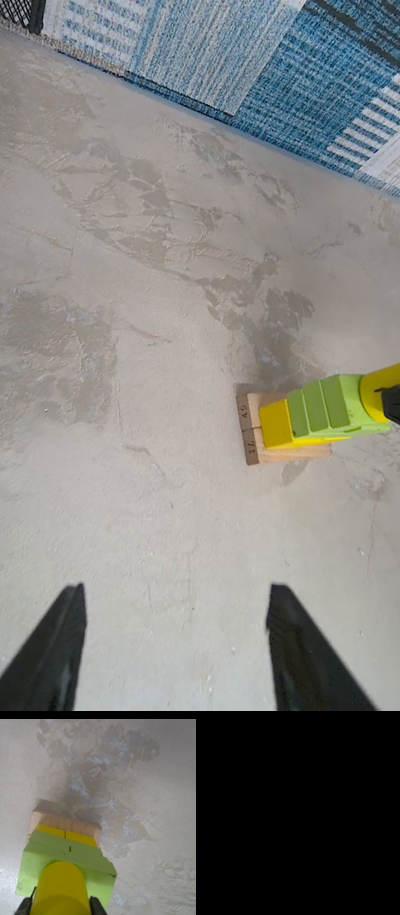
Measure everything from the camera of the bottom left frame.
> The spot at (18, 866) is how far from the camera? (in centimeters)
Around 19 centimeters.
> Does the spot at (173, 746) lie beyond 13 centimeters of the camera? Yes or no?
Yes.
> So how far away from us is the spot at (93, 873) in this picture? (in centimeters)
Around 11 centimeters.
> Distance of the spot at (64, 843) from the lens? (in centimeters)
Around 13 centimeters.
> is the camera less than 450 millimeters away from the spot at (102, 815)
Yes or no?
Yes.
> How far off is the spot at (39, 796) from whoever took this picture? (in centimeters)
Around 18 centimeters.
